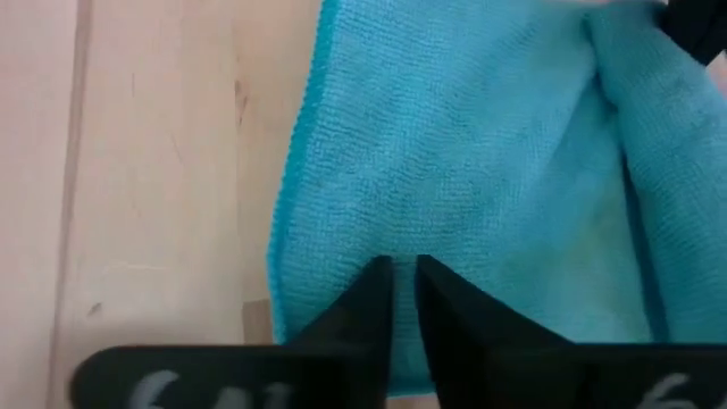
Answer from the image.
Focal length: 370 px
What translation, sideways and vertical only, points the jaws at the blue towel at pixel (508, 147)?
=> Right by 3.9 centimeters and up by 3.2 centimeters.
How far away along the pointing direction is the blue towel from the gripper fingertips?
=> Roughly 3.0 centimeters.
